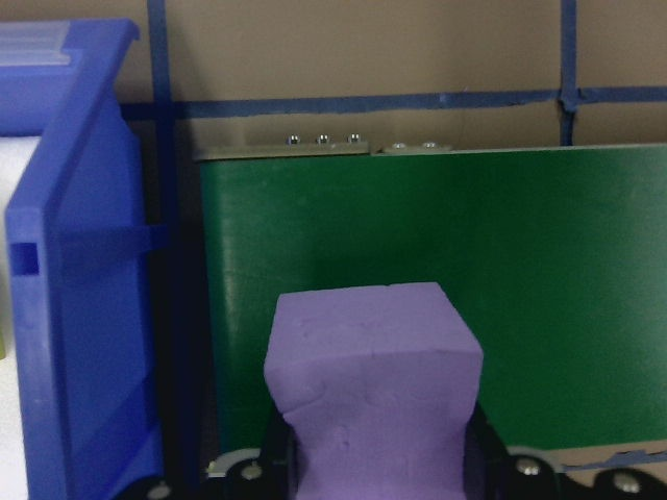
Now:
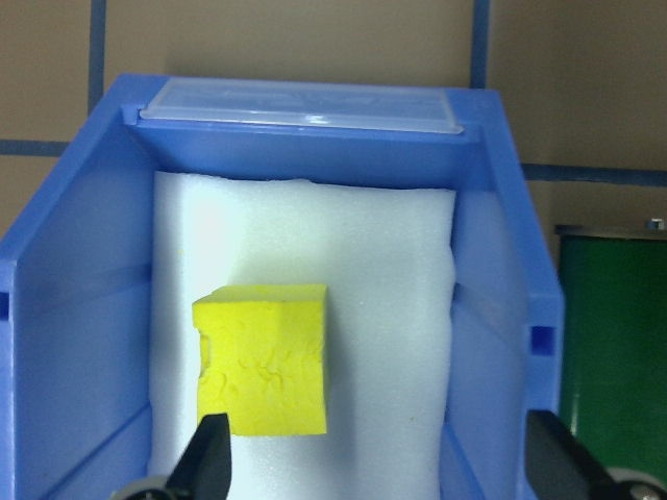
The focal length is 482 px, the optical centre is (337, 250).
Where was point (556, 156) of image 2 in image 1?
[247, 91]
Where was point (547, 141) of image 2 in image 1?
[237, 75]
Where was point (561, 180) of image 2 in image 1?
[255, 115]
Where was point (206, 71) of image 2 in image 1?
out of view
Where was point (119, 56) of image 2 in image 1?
out of view
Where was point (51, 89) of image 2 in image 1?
out of view
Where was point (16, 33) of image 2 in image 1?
out of view
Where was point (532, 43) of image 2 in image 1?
out of view
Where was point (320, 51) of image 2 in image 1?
out of view
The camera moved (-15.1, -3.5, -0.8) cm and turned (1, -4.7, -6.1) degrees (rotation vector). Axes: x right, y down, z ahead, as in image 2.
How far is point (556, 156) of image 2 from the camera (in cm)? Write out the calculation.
Same point in image 1: (247, 91)
Lens distortion: small
Corrected for the turn = (247, 91) rotated by (-1, 4.7, 6.1) degrees = (304, 95)
Disparity in x = 304 - 556 = -252 px
Pixels from centre = 304 - 337 = -33 px
Depth = (focal length * move right - pixels from centre * move ahead) / disparity = (482 * (-15.1) - (-33) * (-0.8)) / (-252) = (-7278.2 - 26.4) / (-252) = -7304.6 / (-252) = 29.0 cm
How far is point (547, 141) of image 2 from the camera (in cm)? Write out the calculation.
Same point in image 1: (237, 75)
Lens distortion: small
Corrected for the turn = (237, 75) rotated by (-1, 4.7, 6.1) degrees = (296, 79)
Disparity in x = 296 - 547 = -251 px
Pixels from centre = 296 - 337 = -41 px
Depth = (focal length * move right - pixels from centre * move ahead) / disparity = (482 * (-15.1) - (-41) * (-0.8)) / (-251) = (-7278.2 - 32.8) / (-251) = -7311 / (-251) = 29.1 cm
